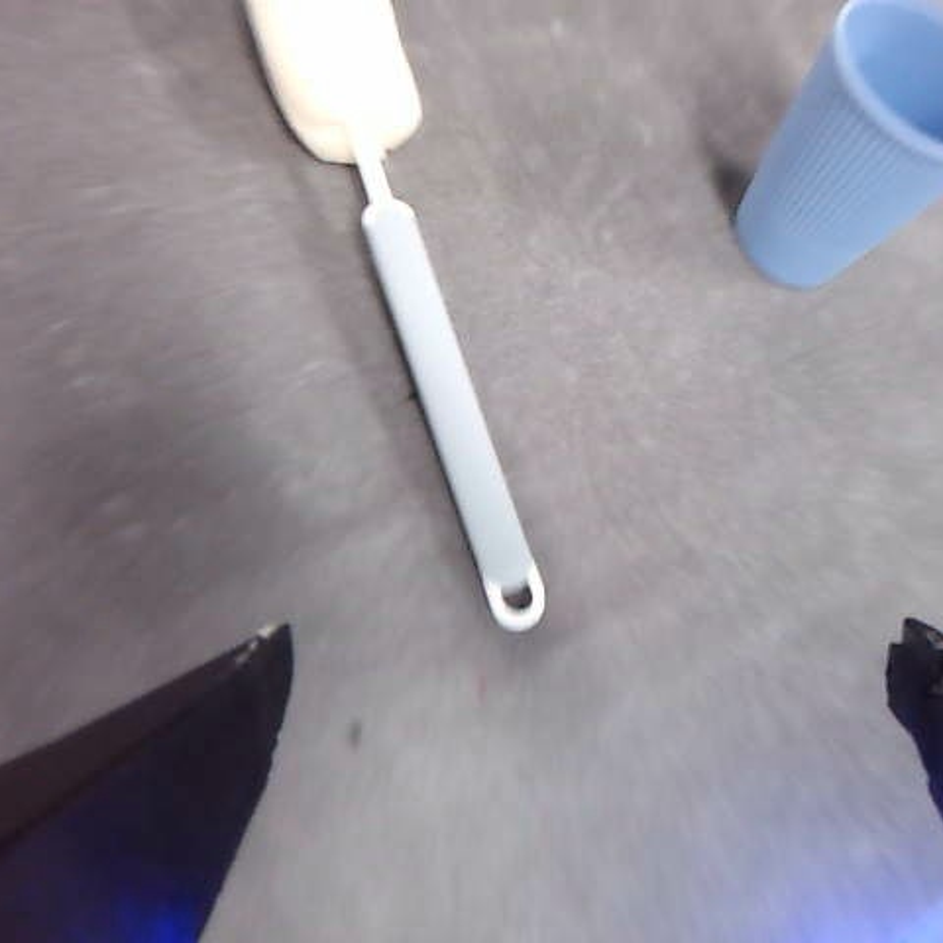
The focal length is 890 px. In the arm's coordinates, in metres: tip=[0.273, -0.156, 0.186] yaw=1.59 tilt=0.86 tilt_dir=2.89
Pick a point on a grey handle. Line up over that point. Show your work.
Grey handle: at (431, 344)
Spot straight below the gripper: (438, 795)
Offset right in the image: about -0.016 m
Offset up in the image: about 0.151 m
Image right, in the arm's axes = (cos(yaw), sin(yaw)) = (cos(1.59), sin(1.59)) = (-0.019, 1.000)
Image up, in the arm's axes = (-sin(yaw), cos(yaw)) = (-1.000, -0.019)
Move = offset right * image right + offset up * image up = -0.016 * (-0.019, 1.000) + 0.151 * (-1.000, -0.019) = (-0.151, -0.019) m
Goal = tip + move = (0.273, -0.156) + (-0.151, -0.019) = (0.122, -0.175) m
Length of the move = sqrt((-0.151)^2 + (-0.019)^2) = 0.152 m
Lined up to begin with (within 0.02 m)? 0.152 >= 0.02, so no
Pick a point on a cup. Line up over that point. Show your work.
Cup: at (906, 103)
Spot straight below the gripper: (438, 795)
Offset right in the image: about 0.174 m
Offset up in the image: about 0.283 m
Image right, in the arm's axes = (cos(yaw), sin(yaw)) = (cos(1.59), sin(1.59)) = (-0.019, 1.000)
Image up, in the arm's axes = (-sin(yaw), cos(yaw)) = (-1.000, -0.019)
Move = offset right * image right + offset up * image up = 0.174 * (-0.019, 1.000) + 0.283 * (-1.000, -0.019) = (-0.286, 0.169) m
Goal = tip + move = (0.273, -0.156) + (-0.286, 0.169) = (-0.013, 0.013) m
Length of the move = sqrt((-0.286)^2 + 0.169^2) = 0.332 m
Lined up to begin with (within 0.02 m)? 0.332 >= 0.02, so no
